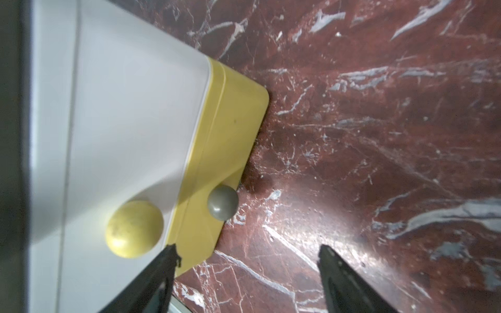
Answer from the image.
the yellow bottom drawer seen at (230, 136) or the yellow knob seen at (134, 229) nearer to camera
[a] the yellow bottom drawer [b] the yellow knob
[b] the yellow knob
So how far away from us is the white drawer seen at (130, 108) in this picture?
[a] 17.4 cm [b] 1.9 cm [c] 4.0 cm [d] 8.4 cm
[d] 8.4 cm
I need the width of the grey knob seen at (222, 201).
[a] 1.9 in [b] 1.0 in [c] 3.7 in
[b] 1.0 in
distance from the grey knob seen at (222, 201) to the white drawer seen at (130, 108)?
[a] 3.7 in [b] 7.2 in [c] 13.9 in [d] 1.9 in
[a] 3.7 in
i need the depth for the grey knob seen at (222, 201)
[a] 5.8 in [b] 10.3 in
[a] 5.8 in
